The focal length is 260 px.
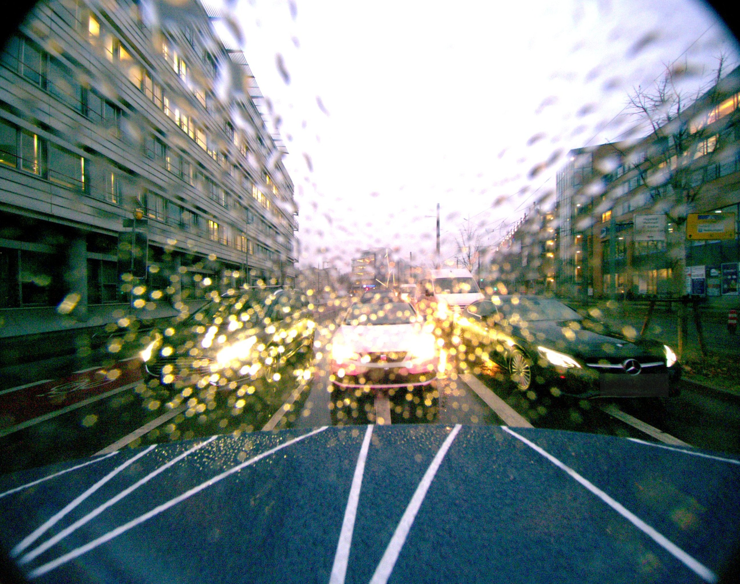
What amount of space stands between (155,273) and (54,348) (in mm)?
9162

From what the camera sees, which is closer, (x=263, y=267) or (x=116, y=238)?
(x=116, y=238)

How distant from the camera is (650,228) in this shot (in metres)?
20.3

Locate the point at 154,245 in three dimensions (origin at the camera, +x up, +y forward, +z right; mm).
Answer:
(2736, 14506, -12120)

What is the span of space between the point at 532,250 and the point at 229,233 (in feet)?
247

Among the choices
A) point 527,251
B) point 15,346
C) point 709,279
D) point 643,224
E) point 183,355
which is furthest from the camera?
point 527,251

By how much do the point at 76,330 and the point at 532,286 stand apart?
8568cm

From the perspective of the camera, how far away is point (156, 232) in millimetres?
14532

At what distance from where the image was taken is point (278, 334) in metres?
5.05

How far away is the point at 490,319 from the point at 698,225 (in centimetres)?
2767

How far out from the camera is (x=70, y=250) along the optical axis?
10773 millimetres

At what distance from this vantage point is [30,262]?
10.2 m

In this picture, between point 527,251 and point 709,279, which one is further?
point 527,251

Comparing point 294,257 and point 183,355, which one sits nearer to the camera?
point 183,355

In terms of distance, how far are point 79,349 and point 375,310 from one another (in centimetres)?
1022

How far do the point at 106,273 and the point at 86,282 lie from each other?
2.33 meters

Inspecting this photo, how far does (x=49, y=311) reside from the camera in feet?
34.0

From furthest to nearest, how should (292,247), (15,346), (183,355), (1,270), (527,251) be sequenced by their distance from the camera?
(527,251)
(292,247)
(1,270)
(15,346)
(183,355)

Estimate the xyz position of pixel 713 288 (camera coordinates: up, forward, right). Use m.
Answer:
(0.73, 29.25, 38.48)

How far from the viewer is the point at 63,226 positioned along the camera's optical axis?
10.1 meters

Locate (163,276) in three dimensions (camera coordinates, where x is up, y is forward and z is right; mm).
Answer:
(1190, 16966, -13576)

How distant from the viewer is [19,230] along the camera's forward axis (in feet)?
31.9

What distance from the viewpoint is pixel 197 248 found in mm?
18295
